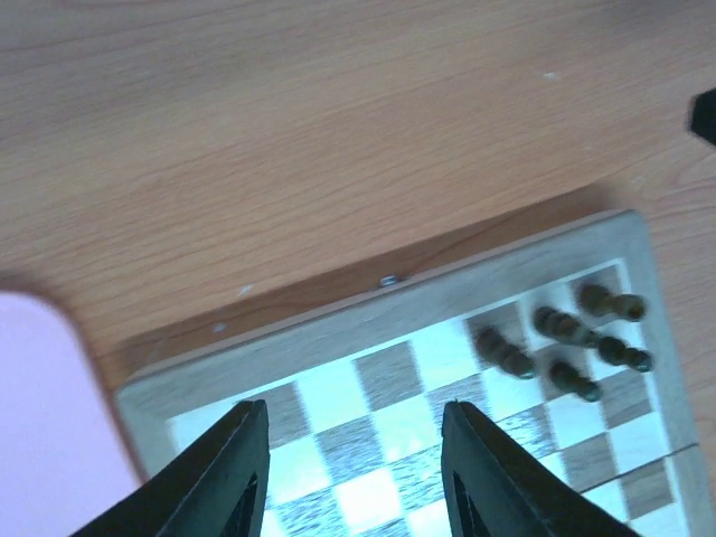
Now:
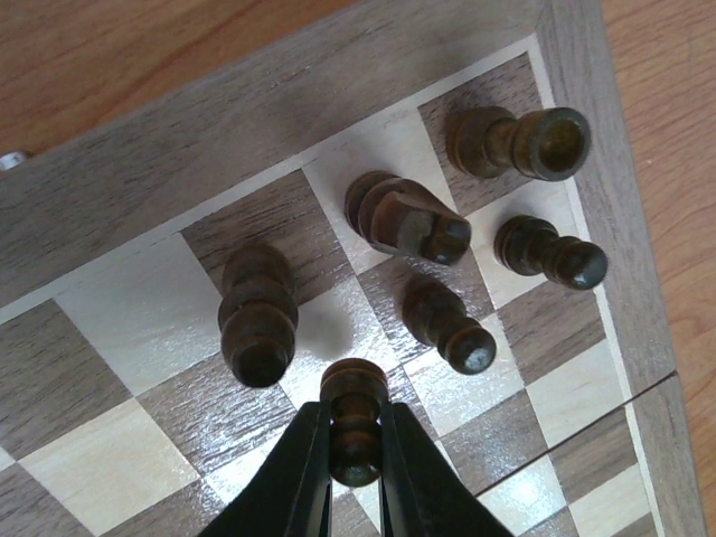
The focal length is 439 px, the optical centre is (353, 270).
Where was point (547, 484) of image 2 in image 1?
[618, 500]
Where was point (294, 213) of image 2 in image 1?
[511, 319]
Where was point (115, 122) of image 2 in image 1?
[452, 273]
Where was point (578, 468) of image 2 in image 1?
[637, 494]
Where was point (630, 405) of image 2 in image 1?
[667, 459]
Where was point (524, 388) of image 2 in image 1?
[607, 431]
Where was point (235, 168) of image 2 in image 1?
[492, 297]
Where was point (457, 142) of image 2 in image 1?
[585, 299]
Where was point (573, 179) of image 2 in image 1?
[639, 323]
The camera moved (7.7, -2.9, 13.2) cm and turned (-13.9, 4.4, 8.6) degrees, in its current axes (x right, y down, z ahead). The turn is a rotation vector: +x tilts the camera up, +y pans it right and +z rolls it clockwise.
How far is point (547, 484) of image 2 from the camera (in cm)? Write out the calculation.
Same point in image 1: (618, 500)
Lens distortion: small
With the camera's turn undone = (618, 500) rotated by (13.9, -4.4, -8.6) degrees = (576, 338)
Disparity in y = 338 - 484 = -146 px
Pixels from centre = 338 - 270 = 68 px
Depth = (focal length × move down - pixels from centre × move ahead) / disparity = (439 × (-2.9) - 68 × 13.2) / (-146) = (-1273.1 - 897.6) / (-146) = -2170.7 / (-146) = 14.9 cm
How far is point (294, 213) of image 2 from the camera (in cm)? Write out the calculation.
Same point in image 1: (511, 319)
Lens distortion: small
With the camera's turn undone = (511, 319) rotated by (13.9, -4.4, -8.6) degrees = (473, 191)
Disparity in x = 473 - 294 = 179 px
Pixels from centre = 473 - 353 = 120 px
Depth = (focal length × move right - pixels from centre × move ahead) / disparity = (439 × 7.7 - 120 × 13.2) / 179 = (3380.3 - 1584) / 179 = 1796.3 / 179 = 10.0 cm
